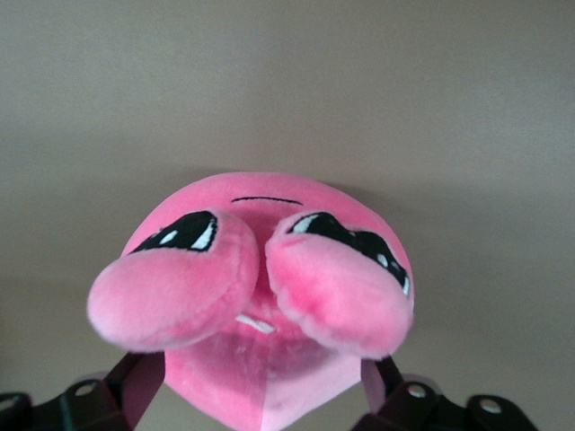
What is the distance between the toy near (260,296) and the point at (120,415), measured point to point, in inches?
2.7 inches

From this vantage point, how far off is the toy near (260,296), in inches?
5.8 inches

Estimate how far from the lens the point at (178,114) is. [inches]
9.0 inches

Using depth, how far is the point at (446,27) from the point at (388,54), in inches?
1.5 inches

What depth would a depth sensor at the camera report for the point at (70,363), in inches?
10.9 inches

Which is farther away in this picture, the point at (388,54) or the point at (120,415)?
the point at (388,54)

